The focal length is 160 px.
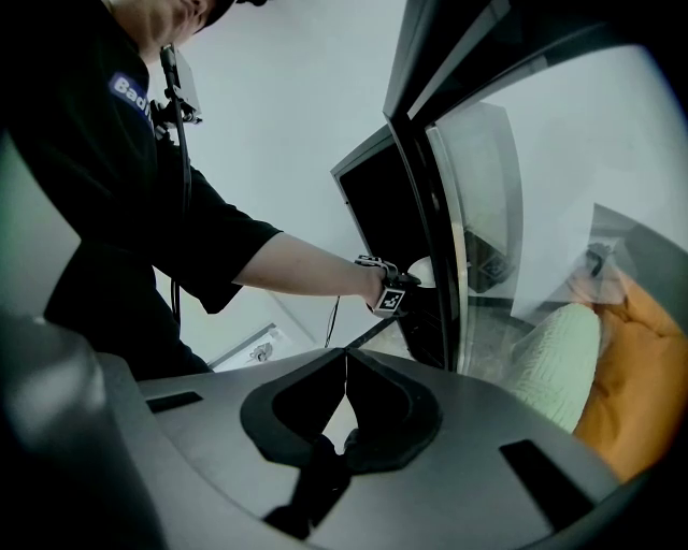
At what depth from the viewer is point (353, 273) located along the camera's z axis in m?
0.301

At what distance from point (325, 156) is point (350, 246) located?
489mm

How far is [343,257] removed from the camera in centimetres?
90.4

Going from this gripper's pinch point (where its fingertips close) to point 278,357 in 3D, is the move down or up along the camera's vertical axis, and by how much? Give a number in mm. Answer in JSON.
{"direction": "down", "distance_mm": 535}

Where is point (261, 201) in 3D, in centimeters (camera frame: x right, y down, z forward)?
(-39.6, -32.3, 67.6)

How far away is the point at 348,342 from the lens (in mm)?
1122

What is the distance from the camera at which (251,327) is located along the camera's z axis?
2.847ft

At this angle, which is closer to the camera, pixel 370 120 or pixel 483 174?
pixel 483 174

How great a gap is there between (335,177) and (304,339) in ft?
3.087

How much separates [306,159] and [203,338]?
119.9cm

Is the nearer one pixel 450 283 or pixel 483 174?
pixel 483 174

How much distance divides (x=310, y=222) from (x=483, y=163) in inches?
30.51

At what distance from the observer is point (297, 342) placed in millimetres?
980

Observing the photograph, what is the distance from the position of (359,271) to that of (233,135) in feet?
2.789

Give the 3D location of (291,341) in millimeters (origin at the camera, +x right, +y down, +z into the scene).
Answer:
(-351, 451, 964)

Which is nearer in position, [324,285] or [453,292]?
[453,292]

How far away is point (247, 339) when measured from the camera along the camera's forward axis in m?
0.885

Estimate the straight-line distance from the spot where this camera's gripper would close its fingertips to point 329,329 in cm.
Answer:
98.4

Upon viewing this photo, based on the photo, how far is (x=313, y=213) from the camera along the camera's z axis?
0.775 metres

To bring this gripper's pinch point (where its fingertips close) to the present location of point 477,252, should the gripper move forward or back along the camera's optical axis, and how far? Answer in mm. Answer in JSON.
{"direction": "forward", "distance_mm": 40}

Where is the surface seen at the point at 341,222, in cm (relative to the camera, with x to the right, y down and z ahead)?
(-2.9, -25.2, 83.8)

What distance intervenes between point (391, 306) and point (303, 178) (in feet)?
2.324

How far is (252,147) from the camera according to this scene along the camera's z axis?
57.7cm

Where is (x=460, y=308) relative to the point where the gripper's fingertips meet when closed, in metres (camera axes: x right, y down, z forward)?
(0.180, 0.005, 0.109)

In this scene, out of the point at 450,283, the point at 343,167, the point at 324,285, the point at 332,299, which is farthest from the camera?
the point at 332,299

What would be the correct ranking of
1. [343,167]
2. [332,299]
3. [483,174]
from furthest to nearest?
1. [332,299]
2. [343,167]
3. [483,174]

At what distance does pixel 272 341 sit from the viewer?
93.2 centimetres
